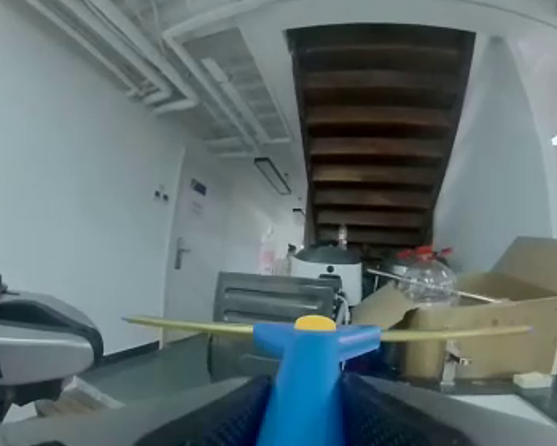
Point (x=511, y=354) and the dark wooden staircase seen at (x=374, y=121): how much farther off is the second one? Roughly is fine. Reply in plain English.

That's about 4 feet.

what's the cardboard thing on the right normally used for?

it's for packing, storing or moving stuff around.

Quick one: point (x=497, y=206) nearer the lens than point (x=328, y=182)?

yes

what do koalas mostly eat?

they mostly eat eucalyptus leaves.

Tell me by how much point (x=266, y=168) is farther from the camera than the open cardboard box seen at (x=518, y=290). Roughly is fine. Reply in plain English.

8 feet, approximately.

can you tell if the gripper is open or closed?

not really, its jaws aren't clear enough in this view to say.

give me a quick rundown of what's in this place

it's an indoor space with pale walls, a door on the left and pipes running along the ceiling. the underside of some dark stairs rises at the back, with an open cardboard box and assorted clutter below it. a blue piece with a yellow top and thin yellow rods sticks up in front.

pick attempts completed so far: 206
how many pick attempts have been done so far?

206 pick attempts

